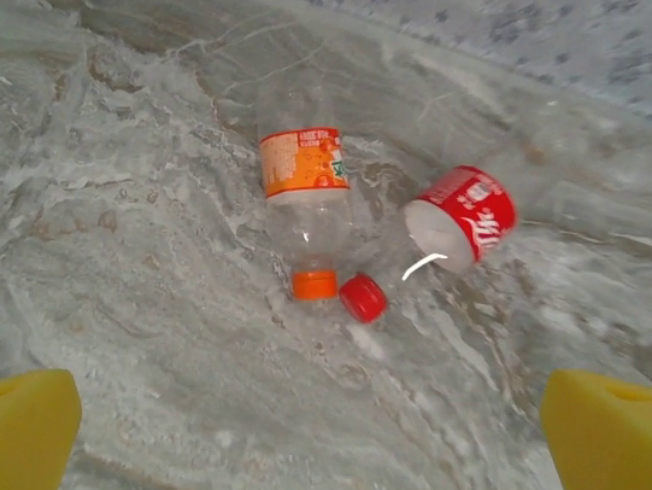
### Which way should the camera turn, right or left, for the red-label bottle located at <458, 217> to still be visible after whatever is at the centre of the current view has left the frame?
right

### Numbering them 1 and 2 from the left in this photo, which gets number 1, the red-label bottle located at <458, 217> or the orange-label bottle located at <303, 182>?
the orange-label bottle

